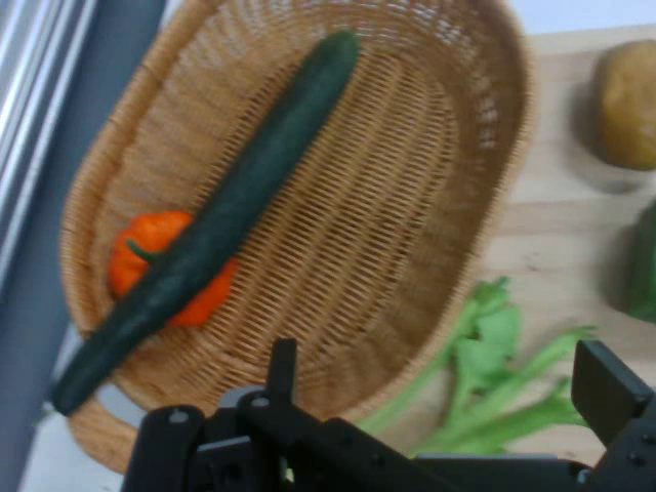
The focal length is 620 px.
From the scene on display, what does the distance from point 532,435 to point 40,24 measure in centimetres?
58.8

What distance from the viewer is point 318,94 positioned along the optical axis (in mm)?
444

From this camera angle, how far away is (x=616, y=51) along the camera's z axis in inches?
16.51

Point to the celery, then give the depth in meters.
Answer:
(491, 378), 0.403 meters

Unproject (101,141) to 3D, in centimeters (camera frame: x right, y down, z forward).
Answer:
(-15.3, -7.0, 42.3)

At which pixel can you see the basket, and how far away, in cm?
(441, 174), 45.2 cm

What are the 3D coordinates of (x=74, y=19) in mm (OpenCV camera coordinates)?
(-273, -243, 673)

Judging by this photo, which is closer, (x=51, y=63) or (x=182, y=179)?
(x=182, y=179)

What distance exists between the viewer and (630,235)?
16.71 inches

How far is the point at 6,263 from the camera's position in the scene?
0.621 m

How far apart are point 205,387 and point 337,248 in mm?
133

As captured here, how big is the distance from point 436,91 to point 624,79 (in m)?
0.129

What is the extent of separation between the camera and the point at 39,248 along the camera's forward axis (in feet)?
2.162

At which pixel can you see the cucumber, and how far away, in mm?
[226, 216], 398 mm

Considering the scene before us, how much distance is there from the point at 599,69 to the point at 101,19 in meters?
0.553

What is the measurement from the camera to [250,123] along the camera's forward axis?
489 millimetres

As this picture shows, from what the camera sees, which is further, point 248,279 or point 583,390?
point 248,279

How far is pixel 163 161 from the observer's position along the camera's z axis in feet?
1.532

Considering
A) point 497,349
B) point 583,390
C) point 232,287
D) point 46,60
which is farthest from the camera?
point 46,60

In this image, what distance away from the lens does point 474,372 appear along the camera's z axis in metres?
0.402

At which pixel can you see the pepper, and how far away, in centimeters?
(137, 262), 40.8 centimeters
